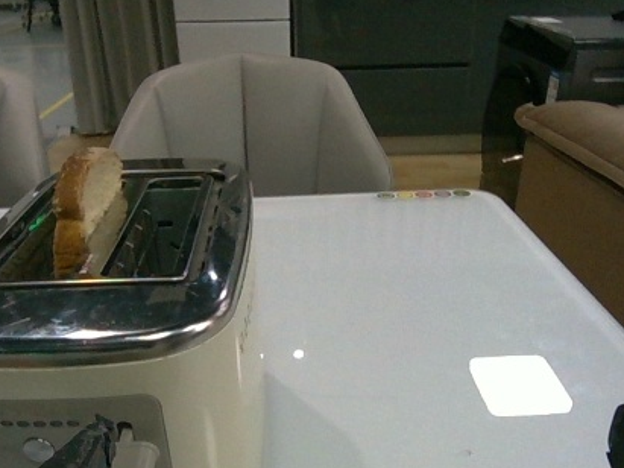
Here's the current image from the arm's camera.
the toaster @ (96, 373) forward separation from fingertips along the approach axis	4.9in
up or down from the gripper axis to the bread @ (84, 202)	Down
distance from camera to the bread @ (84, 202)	12.9in
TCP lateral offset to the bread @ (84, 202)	Left 4.7in
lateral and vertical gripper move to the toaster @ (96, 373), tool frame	Left 3.5in, then down 3.4in
